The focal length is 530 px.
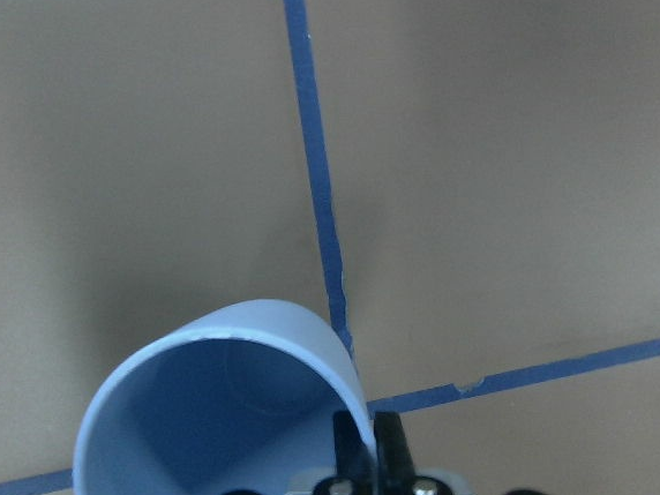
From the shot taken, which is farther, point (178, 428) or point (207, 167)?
point (207, 167)

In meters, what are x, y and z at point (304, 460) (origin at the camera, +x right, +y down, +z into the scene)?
(-0.011, 0.088, 0.219)

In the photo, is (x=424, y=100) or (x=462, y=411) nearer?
(x=424, y=100)

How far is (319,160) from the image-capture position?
10.20 inches

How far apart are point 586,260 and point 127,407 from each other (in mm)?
235

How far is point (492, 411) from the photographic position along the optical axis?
0.286m

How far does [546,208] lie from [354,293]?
4.30 inches

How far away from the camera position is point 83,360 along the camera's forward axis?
25.3cm

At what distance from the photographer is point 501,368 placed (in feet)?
0.934

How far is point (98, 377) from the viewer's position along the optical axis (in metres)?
0.255

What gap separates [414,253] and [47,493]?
0.706ft

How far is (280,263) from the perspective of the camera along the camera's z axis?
261mm

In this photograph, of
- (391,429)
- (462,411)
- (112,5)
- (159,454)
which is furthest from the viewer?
(462,411)

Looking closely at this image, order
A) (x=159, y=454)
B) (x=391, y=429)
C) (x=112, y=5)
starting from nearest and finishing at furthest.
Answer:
(x=391, y=429) → (x=159, y=454) → (x=112, y=5)

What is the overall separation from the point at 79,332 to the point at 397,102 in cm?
18.8

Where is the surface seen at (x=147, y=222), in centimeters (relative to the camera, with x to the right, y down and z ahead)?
(-8.6, -1.2, 25.0)

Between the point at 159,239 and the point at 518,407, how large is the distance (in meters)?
0.206

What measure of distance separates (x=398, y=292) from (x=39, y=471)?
196 mm

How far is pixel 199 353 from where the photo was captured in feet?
0.793

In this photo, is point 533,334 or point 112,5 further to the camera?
point 533,334

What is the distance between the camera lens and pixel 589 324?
28.9cm

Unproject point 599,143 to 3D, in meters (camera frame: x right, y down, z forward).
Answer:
(0.139, -0.054, 0.279)

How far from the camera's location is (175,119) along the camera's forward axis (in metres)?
0.248
